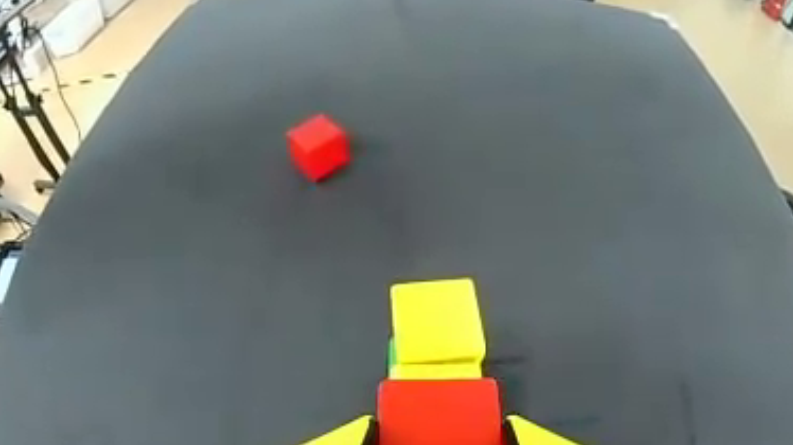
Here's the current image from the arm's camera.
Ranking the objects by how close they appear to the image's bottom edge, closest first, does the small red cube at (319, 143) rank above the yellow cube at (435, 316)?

No.

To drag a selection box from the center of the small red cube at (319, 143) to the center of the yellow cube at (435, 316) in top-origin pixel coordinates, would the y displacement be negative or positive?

Positive.

